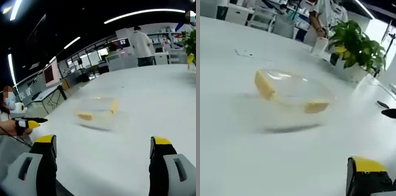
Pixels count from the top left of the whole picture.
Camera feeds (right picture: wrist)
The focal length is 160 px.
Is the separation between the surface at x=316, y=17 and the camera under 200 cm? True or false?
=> true
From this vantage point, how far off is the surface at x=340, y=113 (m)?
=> approx. 0.483 m
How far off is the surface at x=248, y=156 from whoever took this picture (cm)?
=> approx. 21.1 cm
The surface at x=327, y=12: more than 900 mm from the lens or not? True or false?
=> true
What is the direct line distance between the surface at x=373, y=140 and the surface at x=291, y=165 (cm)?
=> approx. 31.8 cm
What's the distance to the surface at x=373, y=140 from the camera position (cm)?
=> approx. 43.9 cm
